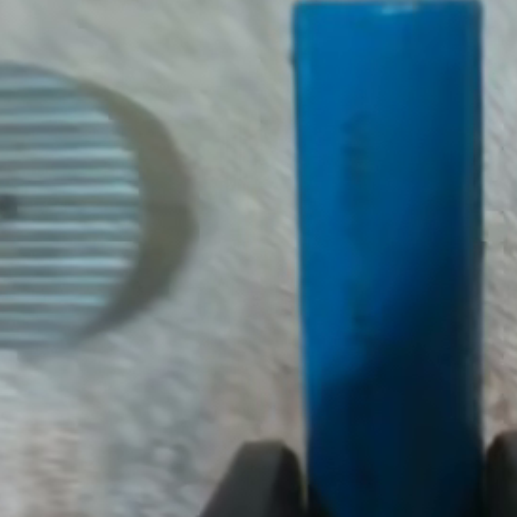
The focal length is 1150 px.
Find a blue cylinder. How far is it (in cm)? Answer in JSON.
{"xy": [386, 65], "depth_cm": 8.6}
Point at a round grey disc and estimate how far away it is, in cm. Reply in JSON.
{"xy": [6, 225], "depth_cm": 19.7}
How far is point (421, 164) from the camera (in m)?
0.088
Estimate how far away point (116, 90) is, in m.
0.223
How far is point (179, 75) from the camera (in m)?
0.221
